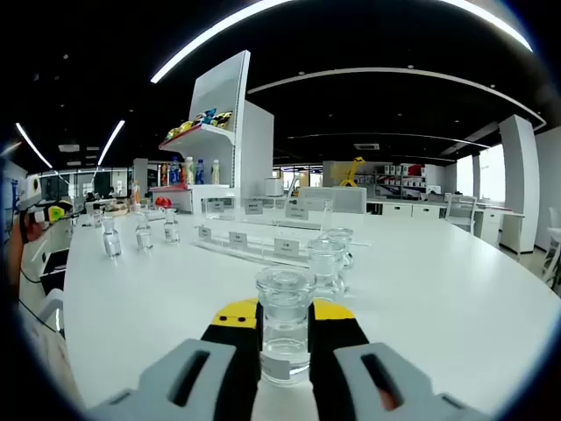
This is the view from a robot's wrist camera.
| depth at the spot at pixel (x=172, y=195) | 103 centimeters. |
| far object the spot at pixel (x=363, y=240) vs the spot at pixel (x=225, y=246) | The spot at pixel (x=363, y=240). |
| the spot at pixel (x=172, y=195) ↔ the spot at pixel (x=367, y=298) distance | 121 centimeters. |
